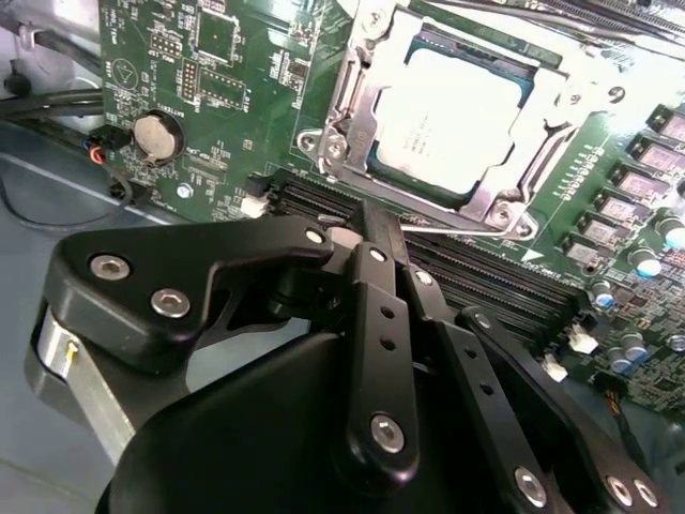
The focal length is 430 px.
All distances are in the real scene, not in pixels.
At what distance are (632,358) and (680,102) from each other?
0.347ft

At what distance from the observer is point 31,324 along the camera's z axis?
15.2cm

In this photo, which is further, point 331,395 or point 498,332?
point 498,332

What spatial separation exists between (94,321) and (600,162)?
6.38 inches

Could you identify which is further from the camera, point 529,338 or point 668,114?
point 529,338

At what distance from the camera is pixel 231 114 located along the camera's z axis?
0.178 metres

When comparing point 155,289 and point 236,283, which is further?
point 236,283

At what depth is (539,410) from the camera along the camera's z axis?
0.325ft

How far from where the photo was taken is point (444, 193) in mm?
168

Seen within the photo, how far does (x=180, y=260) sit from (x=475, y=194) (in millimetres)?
116

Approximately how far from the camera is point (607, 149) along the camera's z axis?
0.148m

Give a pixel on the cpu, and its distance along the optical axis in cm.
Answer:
[450,107], 14.7 cm

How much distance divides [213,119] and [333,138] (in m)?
0.055

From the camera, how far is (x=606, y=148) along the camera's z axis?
0.147 meters

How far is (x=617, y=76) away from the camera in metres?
0.134

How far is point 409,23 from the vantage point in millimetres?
137

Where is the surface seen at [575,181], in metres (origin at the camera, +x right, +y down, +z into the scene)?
(0.087, -0.027, 0.156)

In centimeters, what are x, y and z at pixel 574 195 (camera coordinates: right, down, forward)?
(8.8, -2.2, 15.9)
